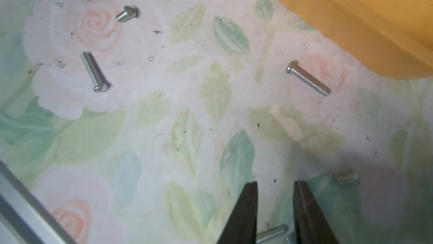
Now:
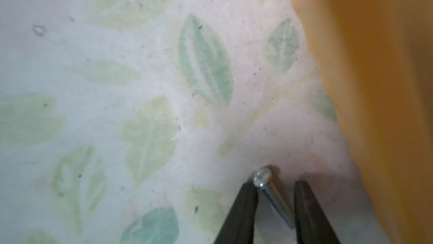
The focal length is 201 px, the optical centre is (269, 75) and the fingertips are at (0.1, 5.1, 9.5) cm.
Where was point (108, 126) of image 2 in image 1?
[192, 92]
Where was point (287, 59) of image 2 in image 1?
[269, 12]
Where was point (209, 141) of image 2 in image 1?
[248, 76]
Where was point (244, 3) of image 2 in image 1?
out of view
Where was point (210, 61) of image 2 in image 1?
[231, 33]
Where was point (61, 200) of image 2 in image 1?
[179, 154]
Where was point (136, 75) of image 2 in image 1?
[198, 58]
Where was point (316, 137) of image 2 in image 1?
[307, 44]
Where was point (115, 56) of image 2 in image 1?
[186, 53]
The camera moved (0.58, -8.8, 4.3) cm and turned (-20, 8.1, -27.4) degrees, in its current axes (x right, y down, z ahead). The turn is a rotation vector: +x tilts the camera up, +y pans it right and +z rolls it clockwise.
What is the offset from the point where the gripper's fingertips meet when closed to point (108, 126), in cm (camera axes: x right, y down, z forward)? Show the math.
Same point in image 1: (192, 92)
Lens distortion: small
With the camera's turn undone = (192, 92) rotated by (20, -8.1, 27.4) degrees = (170, -29)
Parallax in y = -29 - 126 = -155 px
Pixels from centre = -29 - 75 = -104 px
Depth = (focal length * move down - pixels from centre * move ahead) / parallax = (201 * (-8.8) - (-104) * 4.3) / (-155) = (-1768.8 - (-447.2)) / (-155) = -1321.6 / (-155) = 8.5 cm
Right of the camera: about -6.9 cm
Down from the camera: about 2.0 cm
Offset = (right, down, depth) - fingertips = (-6.9, 2.0, 8.5) - (0.1, 5.1, 9.5) = (-7.0, -3.1, -1.0) cm
If I closed now, would that point be between the fingertips? no
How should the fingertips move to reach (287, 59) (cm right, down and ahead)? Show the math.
Same point in image 1: (269, 12)
Lens distortion: small
With the camera's turn undone = (269, 12) rotated by (20, -8.1, 27.4) degrees = (292, -74)
Parallax in y = -74 - 59 = -133 px
Pixels from centre = -74 - 75 = -149 px
Depth = (focal length * move down - pixels from centre * move ahead) / parallax = (201 * (-8.8) - (-149) * 4.3) / (-133) = (-1768.8 - (-640.7)) / (-133) = -1128.1 / (-133) = 8.5 cm
Right of the camera = (x - centre x) * depth / focal length = (287 - 269) * 8.5 / 201 = 0.8 cm
Down from the camera = (y - centre y) * depth / focal length = (59 - 75) * 8.5 / 201 = -0.7 cm
Offset = (right, down, depth) - fingertips = (0.8, -0.7, 8.5) - (0.1, 5.1, 9.5) = (0.7, -5.8, -1.0) cm
If I closed now, would that point be between the fingertips? no
